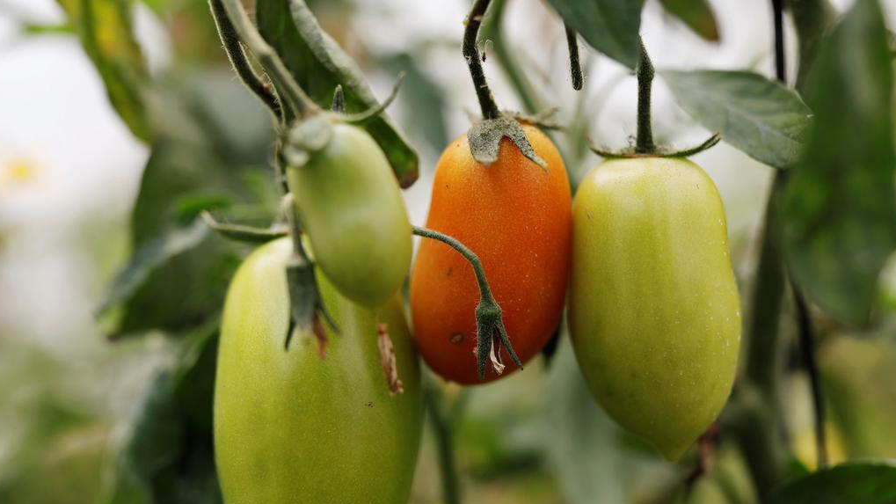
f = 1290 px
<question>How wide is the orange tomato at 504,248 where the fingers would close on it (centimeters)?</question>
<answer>3.8 cm</answer>
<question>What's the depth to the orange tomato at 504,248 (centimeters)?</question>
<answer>32.0 cm</answer>
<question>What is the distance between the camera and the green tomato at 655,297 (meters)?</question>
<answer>0.315 m</answer>
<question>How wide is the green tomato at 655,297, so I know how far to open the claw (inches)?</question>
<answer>1.6 in</answer>
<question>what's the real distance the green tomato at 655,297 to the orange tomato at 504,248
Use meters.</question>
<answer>0.039 m</answer>
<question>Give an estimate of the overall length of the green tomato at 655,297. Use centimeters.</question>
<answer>7.5 cm</answer>
